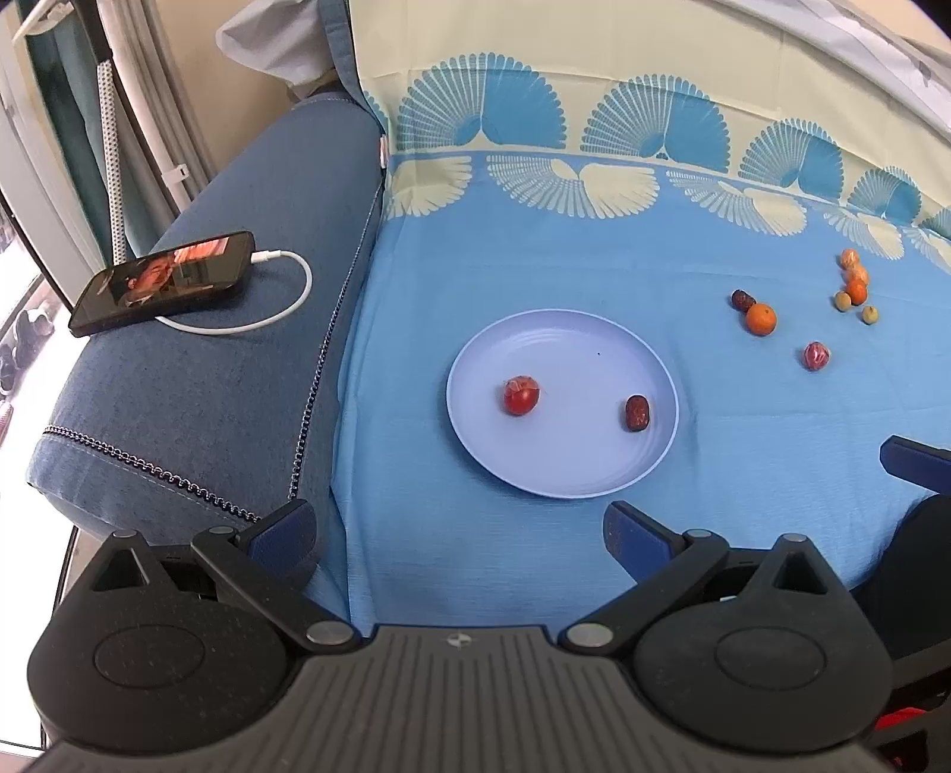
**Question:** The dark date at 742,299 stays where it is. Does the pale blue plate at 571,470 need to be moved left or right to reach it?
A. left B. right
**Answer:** B. right

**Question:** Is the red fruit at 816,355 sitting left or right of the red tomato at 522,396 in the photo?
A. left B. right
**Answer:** B. right

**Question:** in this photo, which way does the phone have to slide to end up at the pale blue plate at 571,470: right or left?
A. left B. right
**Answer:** B. right

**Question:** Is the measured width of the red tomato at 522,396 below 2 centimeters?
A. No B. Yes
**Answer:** A. No

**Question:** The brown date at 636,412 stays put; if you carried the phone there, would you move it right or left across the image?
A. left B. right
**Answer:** B. right

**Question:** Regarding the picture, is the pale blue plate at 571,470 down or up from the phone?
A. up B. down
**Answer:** B. down

